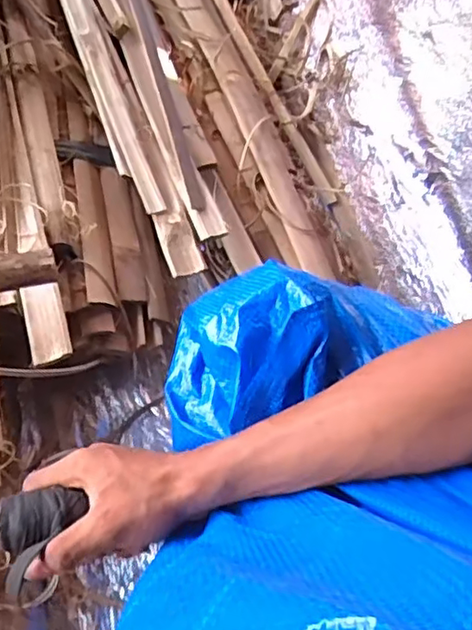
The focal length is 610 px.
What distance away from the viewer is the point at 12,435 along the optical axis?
1.878 ft

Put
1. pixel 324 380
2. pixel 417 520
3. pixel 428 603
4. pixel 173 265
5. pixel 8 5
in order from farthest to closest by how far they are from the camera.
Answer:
pixel 8 5 > pixel 173 265 > pixel 324 380 > pixel 417 520 > pixel 428 603

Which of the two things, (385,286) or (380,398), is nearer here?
(380,398)

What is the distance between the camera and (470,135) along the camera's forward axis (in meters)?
0.75

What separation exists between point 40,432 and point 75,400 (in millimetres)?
45

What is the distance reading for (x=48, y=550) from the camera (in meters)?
0.37

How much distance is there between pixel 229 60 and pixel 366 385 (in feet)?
1.56

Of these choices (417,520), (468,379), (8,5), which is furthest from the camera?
(8,5)

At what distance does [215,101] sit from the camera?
2.309 feet

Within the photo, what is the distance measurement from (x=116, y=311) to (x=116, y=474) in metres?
0.21

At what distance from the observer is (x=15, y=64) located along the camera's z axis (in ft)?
2.04

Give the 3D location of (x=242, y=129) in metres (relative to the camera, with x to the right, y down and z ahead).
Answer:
(0.006, -0.208, 0.693)

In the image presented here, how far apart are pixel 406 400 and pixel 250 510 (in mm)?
124

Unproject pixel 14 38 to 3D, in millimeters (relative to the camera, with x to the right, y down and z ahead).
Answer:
(-237, -295, 635)

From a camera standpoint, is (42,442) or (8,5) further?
(8,5)

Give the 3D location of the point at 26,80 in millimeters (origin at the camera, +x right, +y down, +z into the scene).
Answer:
(-219, -244, 622)

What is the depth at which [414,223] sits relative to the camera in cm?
70.3

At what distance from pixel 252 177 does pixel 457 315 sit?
0.26 meters

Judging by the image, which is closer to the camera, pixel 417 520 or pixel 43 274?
pixel 417 520

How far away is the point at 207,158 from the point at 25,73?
0.21 metres

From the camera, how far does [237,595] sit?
24.6cm

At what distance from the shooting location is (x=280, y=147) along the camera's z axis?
0.70 metres

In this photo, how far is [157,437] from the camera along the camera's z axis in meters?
0.59
